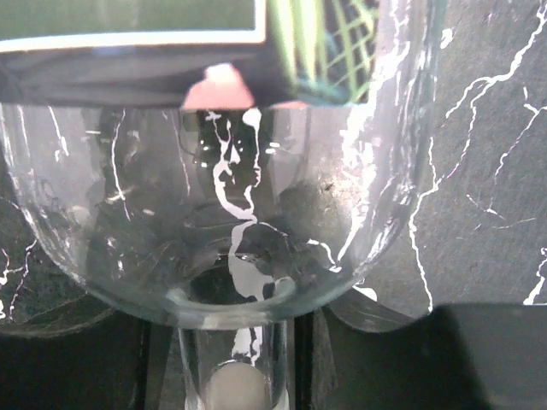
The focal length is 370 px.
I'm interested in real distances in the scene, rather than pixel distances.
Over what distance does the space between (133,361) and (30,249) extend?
106 millimetres

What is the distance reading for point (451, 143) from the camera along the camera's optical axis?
0.461ft

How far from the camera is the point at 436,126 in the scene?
138 millimetres

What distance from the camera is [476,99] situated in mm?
136

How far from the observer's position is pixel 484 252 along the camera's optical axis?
6.13 inches

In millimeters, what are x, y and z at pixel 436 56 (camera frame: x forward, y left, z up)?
(129, -55, 50)

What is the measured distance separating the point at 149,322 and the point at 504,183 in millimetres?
137

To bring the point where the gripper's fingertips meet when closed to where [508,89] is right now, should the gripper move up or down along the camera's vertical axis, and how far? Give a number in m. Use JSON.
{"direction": "up", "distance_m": 0.060}

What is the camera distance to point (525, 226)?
15.3cm

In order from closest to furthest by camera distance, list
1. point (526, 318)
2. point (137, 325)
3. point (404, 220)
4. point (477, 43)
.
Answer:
1. point (526, 318)
2. point (137, 325)
3. point (477, 43)
4. point (404, 220)

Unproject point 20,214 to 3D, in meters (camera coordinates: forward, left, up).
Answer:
(0.143, 0.103, -0.004)

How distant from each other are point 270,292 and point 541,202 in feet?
0.401

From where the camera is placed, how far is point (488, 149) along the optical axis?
0.465 feet

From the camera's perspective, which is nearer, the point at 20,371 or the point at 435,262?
the point at 20,371

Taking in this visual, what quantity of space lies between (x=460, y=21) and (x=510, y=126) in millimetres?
42

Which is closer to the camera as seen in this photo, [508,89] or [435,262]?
[508,89]

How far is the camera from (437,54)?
0.129 meters

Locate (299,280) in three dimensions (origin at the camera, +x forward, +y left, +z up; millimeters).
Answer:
(92, -6, -19)

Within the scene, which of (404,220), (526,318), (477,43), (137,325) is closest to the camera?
(526,318)

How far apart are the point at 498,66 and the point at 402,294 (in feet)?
0.307

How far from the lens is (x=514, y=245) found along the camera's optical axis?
0.155 metres

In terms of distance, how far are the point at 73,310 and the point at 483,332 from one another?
0.079 meters

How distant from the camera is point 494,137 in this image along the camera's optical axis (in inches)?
5.53

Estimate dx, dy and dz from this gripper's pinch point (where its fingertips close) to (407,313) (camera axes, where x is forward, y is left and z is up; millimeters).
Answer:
(16, -75, -28)

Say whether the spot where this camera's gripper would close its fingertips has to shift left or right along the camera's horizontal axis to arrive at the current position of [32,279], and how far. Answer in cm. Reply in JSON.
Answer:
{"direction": "left", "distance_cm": 8.7}

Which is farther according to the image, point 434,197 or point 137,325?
point 434,197

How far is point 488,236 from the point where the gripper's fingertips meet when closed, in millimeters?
104
